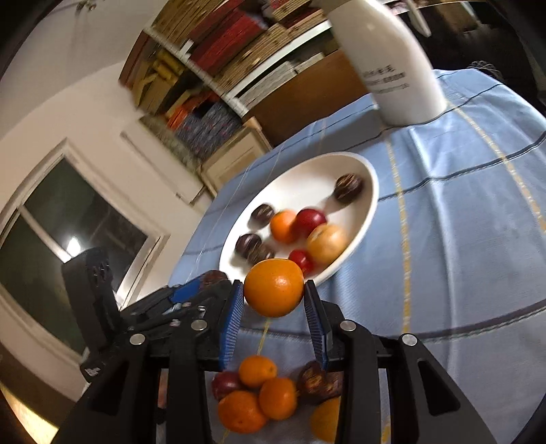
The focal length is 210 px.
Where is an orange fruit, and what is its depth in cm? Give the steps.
Pixel: (273, 284)
Opposite edges: (243, 287), (303, 287)
Apparent span = 303 - 243 = 60 px
Actual span ≈ 3.3 cm
Depth = focal length · actual span / apparent span = 210 · 3.3 / 60 = 11.6 cm
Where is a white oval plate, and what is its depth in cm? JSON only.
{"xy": [306, 185], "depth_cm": 35.2}
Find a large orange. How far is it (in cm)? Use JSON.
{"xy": [256, 369], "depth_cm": 16.3}
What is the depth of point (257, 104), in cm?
109.0
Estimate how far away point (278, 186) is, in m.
0.380
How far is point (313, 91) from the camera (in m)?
0.931
